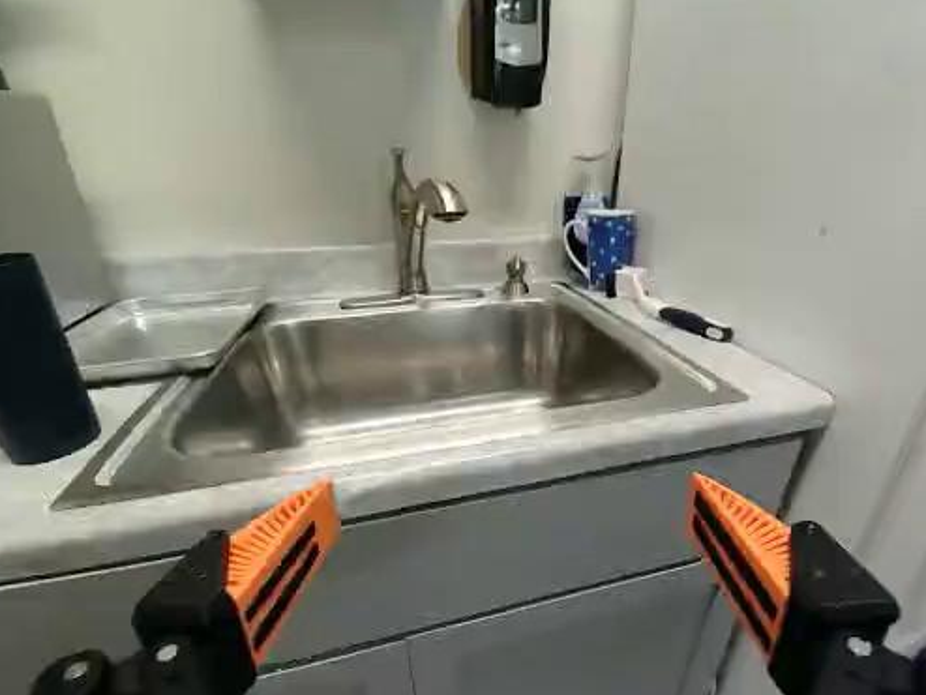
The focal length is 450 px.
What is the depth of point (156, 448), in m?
0.41
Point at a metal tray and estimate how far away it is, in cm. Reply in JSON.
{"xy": [164, 334], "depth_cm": 66.8}
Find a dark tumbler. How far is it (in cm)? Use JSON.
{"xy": [14, 398], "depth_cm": 35.8}
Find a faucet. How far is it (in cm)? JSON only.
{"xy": [435, 197], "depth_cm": 59.0}
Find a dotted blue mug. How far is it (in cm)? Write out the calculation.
Pixel: (606, 229)
Endpoints: (598, 208), (598, 289)
Size in pixels = 289 − 208 = 81 px
Actual size ≈ 14.3 cm
Distance = focal length × actual size / size in pixels = 450 × 14.3 / 81 = 79.4 cm
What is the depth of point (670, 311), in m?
0.68
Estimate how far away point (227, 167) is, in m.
0.75
